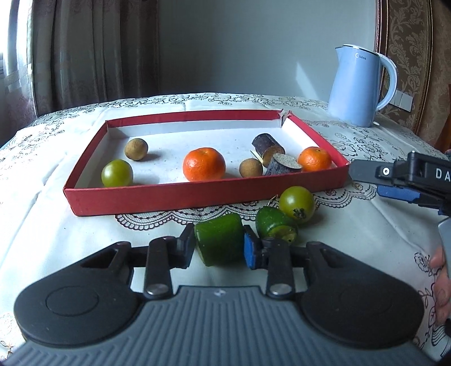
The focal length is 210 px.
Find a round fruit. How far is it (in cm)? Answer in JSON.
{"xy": [202, 164], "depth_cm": 20.4}
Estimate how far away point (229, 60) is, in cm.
104.1
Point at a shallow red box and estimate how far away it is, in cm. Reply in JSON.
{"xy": [171, 135], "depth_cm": 32.2}
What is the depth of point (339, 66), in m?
0.476
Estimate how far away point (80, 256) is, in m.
0.137
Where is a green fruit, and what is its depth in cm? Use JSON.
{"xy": [296, 201], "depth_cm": 17.0}
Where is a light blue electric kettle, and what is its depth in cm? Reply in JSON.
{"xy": [354, 94], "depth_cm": 45.9}
